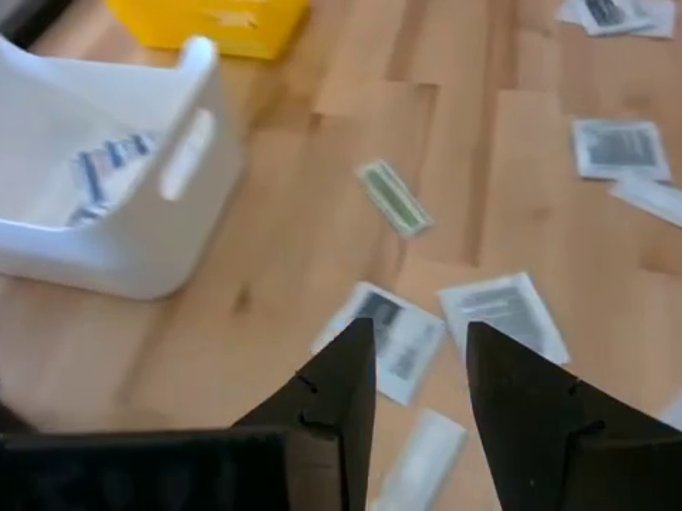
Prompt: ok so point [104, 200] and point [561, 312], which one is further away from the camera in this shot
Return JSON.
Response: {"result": "point [104, 200]"}

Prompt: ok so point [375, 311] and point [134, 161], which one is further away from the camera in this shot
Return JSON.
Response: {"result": "point [134, 161]"}

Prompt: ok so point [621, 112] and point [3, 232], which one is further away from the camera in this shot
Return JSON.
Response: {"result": "point [621, 112]"}

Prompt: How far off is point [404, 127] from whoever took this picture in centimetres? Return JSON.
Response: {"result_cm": 32.1}

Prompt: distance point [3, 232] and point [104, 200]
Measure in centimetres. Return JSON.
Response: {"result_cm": 9.2}

